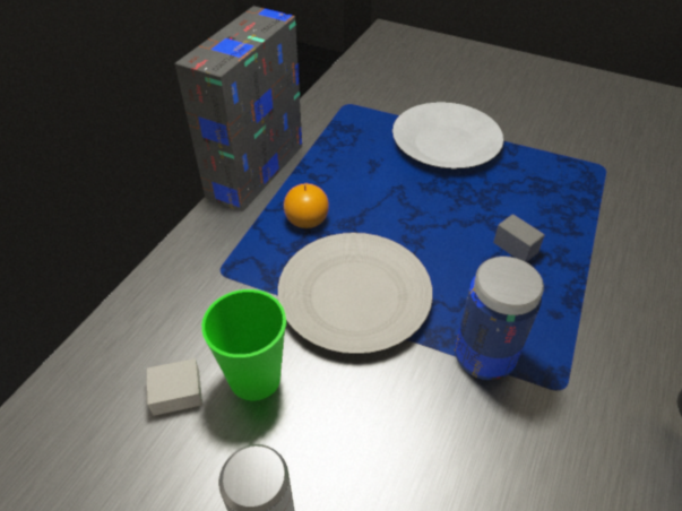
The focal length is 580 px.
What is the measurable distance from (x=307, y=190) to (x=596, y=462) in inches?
18.15

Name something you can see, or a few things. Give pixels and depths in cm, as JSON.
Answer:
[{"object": "plate", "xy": [448, 135], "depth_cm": 94.0}, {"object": "jar", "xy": [498, 317], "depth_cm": 55.5}, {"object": "cup", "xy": [247, 334], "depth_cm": 63.2}, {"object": "block", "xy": [518, 239], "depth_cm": 74.0}]

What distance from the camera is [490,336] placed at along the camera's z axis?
57.8 centimetres

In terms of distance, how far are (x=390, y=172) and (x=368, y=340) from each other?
1.044 ft

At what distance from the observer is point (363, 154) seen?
2.991ft

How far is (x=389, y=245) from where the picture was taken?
75.4 centimetres

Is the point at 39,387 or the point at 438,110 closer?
the point at 39,387

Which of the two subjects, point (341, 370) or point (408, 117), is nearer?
point (341, 370)

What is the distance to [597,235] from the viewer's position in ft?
2.601

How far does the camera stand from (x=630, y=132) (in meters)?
0.954

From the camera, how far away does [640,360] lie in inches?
25.92

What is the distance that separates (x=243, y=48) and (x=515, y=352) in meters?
0.475

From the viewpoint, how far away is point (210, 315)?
1.900 feet

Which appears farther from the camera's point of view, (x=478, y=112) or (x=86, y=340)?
(x=478, y=112)

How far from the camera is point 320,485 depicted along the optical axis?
1.845 ft

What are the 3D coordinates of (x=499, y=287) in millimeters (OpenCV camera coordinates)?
(152, 31, 556)

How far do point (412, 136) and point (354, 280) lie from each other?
1.037 ft

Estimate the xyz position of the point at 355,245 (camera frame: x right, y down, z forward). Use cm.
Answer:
(1.9, -1.3, 75.9)
